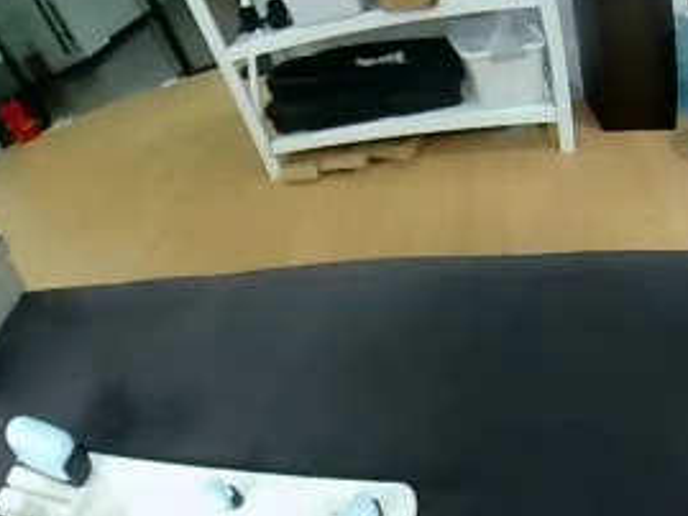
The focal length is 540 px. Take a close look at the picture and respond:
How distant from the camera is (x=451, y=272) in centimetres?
38.7

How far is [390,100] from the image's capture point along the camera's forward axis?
193.2cm

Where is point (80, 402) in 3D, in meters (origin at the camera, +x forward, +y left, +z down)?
(0.382, 0.208, 0.111)

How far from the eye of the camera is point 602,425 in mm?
264

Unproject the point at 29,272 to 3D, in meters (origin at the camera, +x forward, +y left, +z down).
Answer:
(2.227, 1.450, 0.020)

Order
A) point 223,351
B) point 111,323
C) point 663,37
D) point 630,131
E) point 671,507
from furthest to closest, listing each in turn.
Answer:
point 630,131 > point 663,37 > point 111,323 > point 223,351 > point 671,507

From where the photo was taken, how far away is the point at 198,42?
3645 mm

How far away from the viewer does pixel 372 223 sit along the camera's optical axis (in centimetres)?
175.0

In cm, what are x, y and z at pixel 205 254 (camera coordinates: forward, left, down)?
(188.4, 48.6, -1.9)

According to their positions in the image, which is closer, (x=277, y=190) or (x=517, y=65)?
(x=517, y=65)

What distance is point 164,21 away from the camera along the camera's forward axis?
3533 mm

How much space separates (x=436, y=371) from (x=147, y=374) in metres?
0.218

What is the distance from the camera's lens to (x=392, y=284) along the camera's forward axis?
394 millimetres

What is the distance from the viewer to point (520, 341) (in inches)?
12.75

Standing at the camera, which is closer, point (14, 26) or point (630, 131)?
point (630, 131)

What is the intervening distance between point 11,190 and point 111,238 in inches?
70.96

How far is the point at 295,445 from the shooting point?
30.6 centimetres

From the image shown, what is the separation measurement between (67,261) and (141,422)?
2109 mm

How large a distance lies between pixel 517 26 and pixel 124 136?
2470mm

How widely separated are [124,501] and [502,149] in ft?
6.053

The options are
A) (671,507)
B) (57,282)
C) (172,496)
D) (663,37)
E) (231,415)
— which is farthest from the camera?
(57,282)

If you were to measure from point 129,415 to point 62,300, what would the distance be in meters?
0.217

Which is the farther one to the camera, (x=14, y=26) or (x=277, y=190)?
(x=14, y=26)
